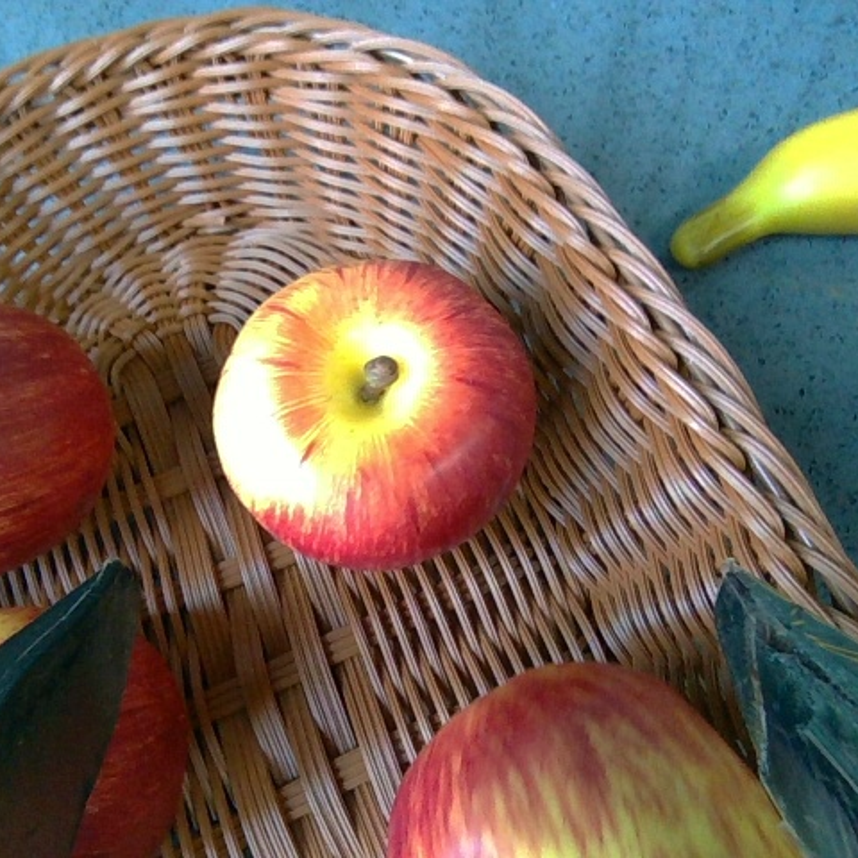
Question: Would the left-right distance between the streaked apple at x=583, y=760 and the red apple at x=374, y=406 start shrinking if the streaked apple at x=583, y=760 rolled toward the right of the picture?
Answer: no

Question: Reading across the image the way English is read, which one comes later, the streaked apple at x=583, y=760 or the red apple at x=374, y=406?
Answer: the streaked apple

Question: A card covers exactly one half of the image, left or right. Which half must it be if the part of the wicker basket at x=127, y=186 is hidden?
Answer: left

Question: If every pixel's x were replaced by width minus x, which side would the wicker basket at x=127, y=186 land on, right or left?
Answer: right

